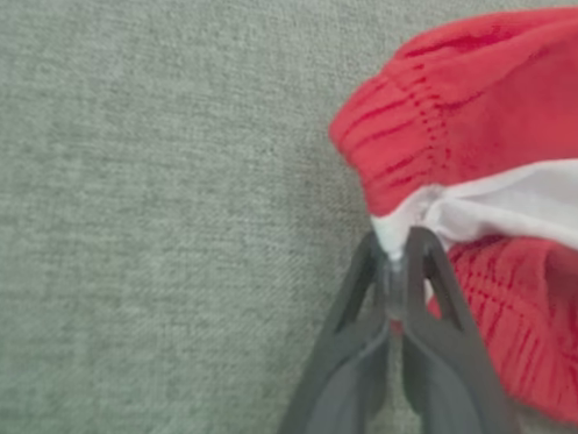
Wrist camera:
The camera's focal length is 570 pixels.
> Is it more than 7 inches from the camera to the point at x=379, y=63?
No.
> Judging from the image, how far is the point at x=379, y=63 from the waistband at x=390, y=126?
2.0 inches.
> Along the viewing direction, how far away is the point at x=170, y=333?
3.9 inches.
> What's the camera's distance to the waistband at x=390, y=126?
3.9 inches.
